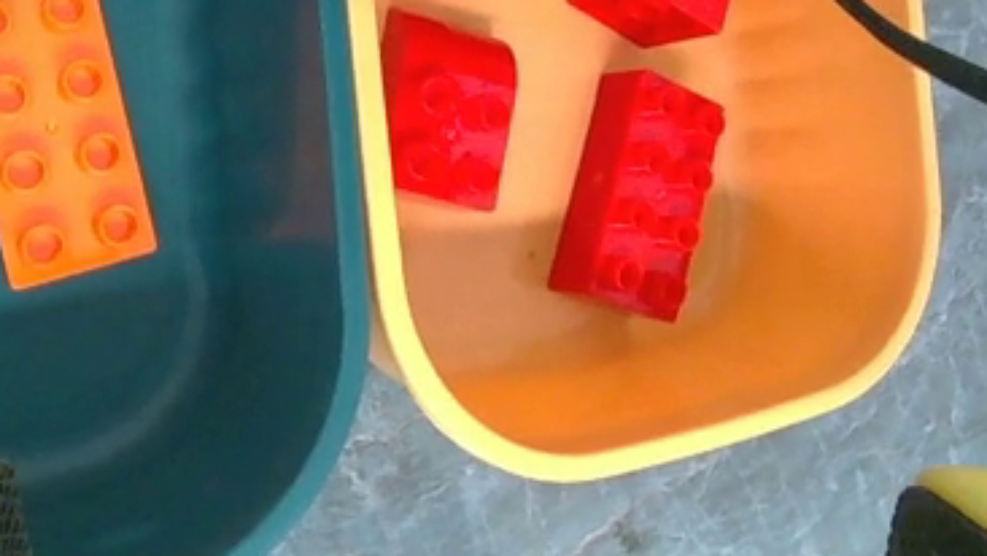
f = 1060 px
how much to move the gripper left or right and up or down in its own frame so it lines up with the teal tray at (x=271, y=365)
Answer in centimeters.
3.7 to the left; 6.5 down
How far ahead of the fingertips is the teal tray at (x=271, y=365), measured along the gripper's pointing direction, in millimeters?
101
